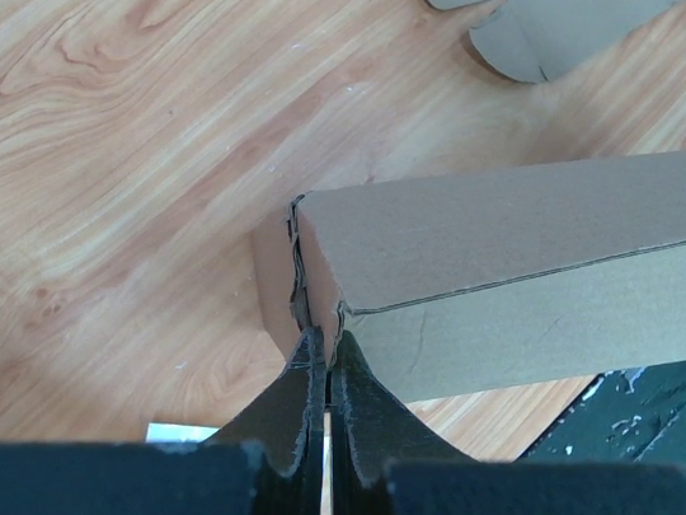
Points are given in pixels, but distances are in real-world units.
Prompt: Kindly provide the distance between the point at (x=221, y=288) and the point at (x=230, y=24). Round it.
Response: Approx. 15 cm.

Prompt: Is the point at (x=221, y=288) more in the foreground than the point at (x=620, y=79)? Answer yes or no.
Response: Yes.

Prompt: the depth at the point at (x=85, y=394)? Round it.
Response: Approx. 30 cm.

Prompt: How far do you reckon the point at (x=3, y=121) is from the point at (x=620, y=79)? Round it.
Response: Approx. 39 cm.

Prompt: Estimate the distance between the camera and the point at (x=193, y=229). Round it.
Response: Approx. 32 cm.

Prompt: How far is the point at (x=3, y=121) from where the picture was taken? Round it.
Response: Approx. 29 cm.

